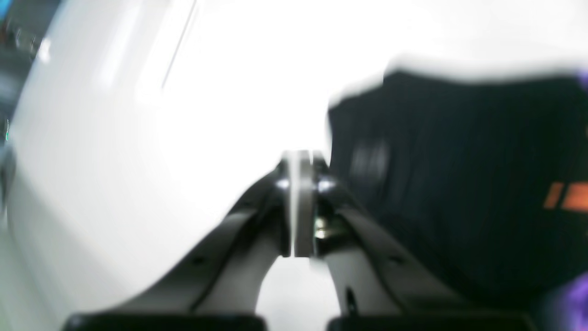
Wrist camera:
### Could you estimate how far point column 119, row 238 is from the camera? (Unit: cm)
45 cm

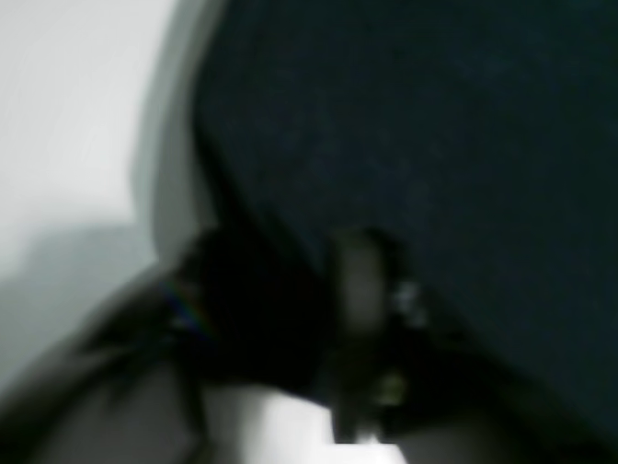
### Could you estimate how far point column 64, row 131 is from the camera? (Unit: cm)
11 cm

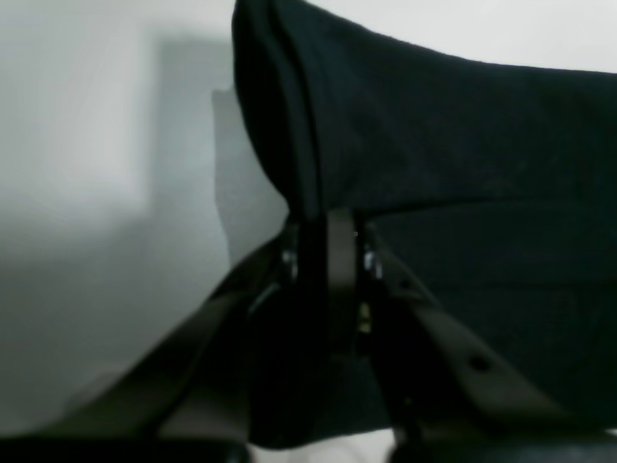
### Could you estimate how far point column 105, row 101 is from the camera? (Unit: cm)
19 cm

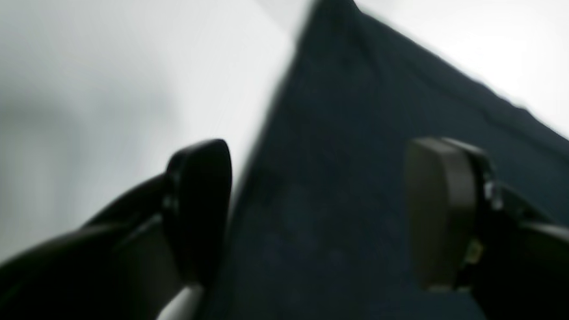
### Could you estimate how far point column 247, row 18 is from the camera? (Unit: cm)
28 cm

